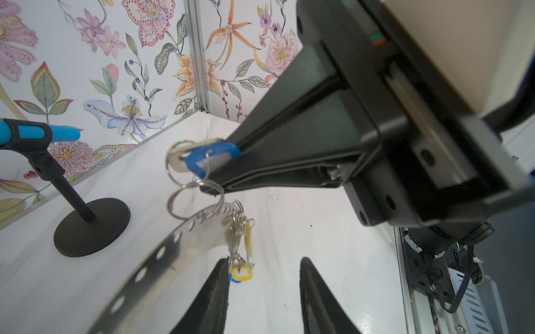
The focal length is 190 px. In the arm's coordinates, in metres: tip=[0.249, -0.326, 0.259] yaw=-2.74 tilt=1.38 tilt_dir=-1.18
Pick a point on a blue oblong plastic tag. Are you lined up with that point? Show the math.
Blue oblong plastic tag: at (212, 157)
Spot straight below the gripper: below the picture
Offset right in the picture: about -0.024 m
Offset up in the picture: about 0.020 m
Picture right, in the arm's axes = (cos(yaw), sin(yaw)) = (cos(-2.74), sin(-2.74)) = (-0.920, -0.391)
Picture up, in the arm's axes = (-sin(yaw), cos(yaw)) = (0.391, -0.920)
Move = offset right * picture right + offset up * picture up = -0.024 * (-0.920, -0.391) + 0.020 * (0.391, -0.920) = (0.030, -0.009) m
Goal = tip + move = (0.249, -0.326) + (0.030, -0.009) = (0.279, -0.335) m
Length of the move = sqrt(0.030^2 + (-0.009)^2) = 0.031 m
Lined up (within 0.02 m)? 0.031 >= 0.02, so no
